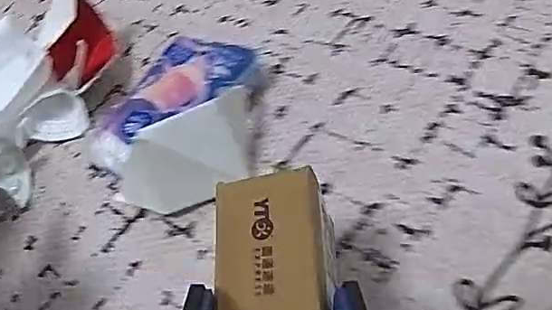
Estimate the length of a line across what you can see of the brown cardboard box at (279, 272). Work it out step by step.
Actual size ≈ 2.8 cm
Edge pixels: (213, 276), (334, 270)
Size in the image = sqrt((334 - 213)^2 + (276 - 270)^2) = 121 px
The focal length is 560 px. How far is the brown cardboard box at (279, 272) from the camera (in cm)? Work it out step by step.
Distance from the camera = focal length * actual size / size in the image = 560 * 2.8 / 121 = 13.0 cm
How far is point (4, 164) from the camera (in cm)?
26.3
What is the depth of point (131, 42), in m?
0.314
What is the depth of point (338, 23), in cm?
26.1
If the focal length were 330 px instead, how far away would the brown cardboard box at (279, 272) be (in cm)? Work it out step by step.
Distance from the camera = focal length * actual size / size in the image = 330 * 2.8 / 121 = 7.6 cm
